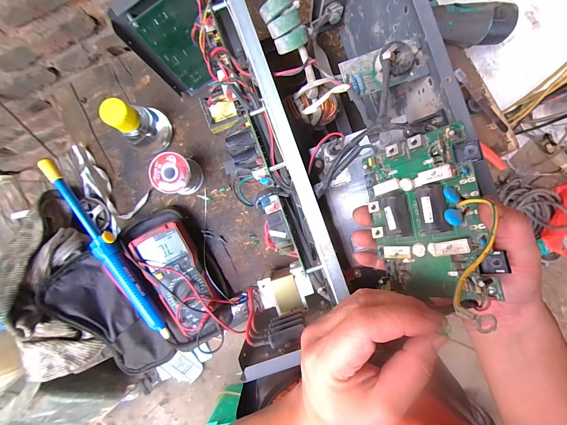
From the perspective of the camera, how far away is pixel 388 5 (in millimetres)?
318

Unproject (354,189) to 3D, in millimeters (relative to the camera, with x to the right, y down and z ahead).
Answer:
(84, -27, 313)

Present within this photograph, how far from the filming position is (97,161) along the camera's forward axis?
0.462 metres

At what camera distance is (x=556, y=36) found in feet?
1.236

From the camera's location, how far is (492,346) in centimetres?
23.0

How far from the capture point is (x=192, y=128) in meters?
0.469

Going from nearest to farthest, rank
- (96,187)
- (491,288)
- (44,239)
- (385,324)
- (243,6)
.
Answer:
1. (385,324)
2. (491,288)
3. (243,6)
4. (44,239)
5. (96,187)

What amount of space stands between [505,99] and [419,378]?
538 millimetres

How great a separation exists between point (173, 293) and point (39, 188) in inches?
12.54

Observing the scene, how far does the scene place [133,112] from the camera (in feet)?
1.266

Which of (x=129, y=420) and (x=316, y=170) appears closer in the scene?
(x=316, y=170)

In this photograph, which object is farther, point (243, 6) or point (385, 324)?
point (243, 6)

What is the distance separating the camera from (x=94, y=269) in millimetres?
438

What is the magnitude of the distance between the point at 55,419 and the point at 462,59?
6.171ft

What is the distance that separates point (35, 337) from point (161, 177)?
12.49 inches

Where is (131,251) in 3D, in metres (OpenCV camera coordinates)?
(-0.241, 0.062, 0.415)

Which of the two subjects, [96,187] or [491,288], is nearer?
[491,288]

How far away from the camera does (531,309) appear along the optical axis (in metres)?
0.206

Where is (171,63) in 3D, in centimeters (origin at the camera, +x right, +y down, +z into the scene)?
(-15.7, -20.9, 36.8)

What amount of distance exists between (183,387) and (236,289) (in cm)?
123.7

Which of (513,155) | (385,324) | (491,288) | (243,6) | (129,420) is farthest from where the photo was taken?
(129,420)

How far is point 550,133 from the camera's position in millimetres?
1115

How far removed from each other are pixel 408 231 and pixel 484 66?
1.584 ft
